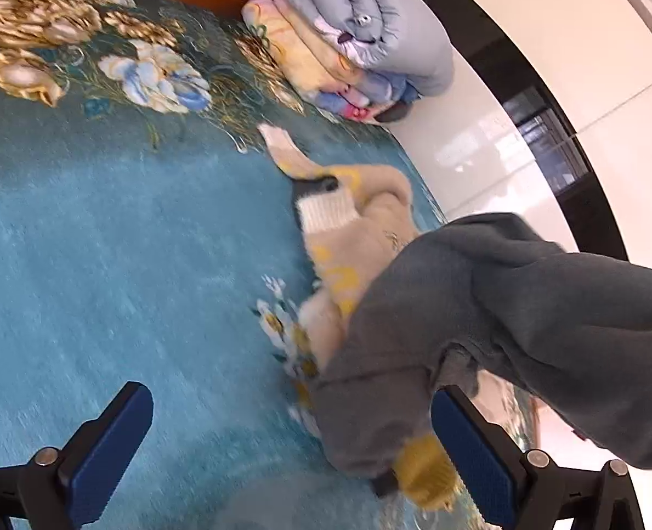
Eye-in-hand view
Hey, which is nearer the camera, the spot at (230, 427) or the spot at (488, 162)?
spot at (230, 427)

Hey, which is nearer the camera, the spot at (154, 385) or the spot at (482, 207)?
spot at (154, 385)

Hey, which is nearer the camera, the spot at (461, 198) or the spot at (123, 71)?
spot at (123, 71)

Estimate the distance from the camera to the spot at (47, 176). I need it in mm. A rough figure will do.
211

